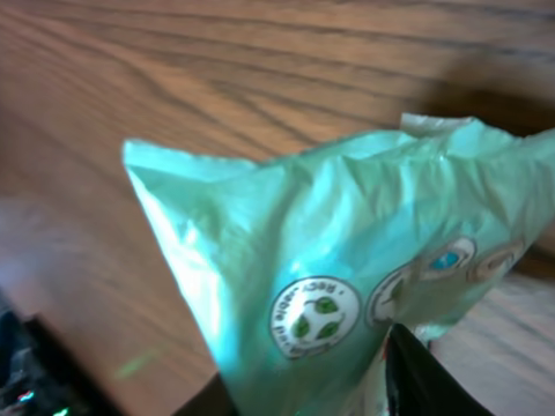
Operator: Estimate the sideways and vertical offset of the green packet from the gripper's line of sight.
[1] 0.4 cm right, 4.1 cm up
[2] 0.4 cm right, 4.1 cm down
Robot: [1] 0.4 cm right, 4.1 cm up
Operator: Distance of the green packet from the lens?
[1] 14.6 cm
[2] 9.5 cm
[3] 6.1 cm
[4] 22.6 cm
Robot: [3] 6.1 cm
